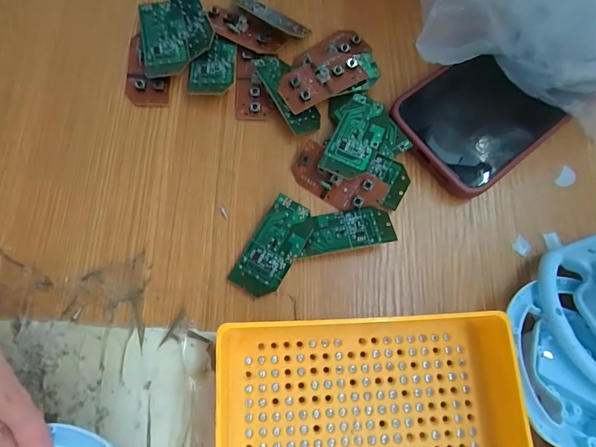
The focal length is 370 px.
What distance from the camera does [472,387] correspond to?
20.8 cm

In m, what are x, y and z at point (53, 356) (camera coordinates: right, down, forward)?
(-0.134, 0.073, 0.206)

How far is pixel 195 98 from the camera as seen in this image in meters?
0.246

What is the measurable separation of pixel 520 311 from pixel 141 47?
29.1 cm

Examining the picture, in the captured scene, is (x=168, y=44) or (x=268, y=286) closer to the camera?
(x=268, y=286)

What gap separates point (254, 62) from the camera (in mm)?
249

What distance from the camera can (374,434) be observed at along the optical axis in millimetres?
196

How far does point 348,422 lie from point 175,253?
0.137 m

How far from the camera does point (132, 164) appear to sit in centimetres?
23.9

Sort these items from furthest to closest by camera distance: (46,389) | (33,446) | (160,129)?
(160,129) → (46,389) → (33,446)

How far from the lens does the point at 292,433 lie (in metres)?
0.193

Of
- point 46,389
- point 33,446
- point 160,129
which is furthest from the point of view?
point 160,129

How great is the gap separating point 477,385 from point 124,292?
207 millimetres

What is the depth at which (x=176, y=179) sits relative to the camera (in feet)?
0.781

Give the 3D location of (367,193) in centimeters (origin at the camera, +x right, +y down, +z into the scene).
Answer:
(4.4, -1.9, 23.5)

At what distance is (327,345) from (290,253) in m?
0.055

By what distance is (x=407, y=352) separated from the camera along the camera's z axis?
0.689ft

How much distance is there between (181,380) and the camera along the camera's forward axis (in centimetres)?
20.7

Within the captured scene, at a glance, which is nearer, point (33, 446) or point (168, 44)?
point (33, 446)

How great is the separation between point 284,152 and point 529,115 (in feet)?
0.612

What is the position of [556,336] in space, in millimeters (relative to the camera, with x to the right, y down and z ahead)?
(144, 63, 208)

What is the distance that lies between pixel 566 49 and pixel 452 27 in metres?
0.074

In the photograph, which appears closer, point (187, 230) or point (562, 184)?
point (187, 230)
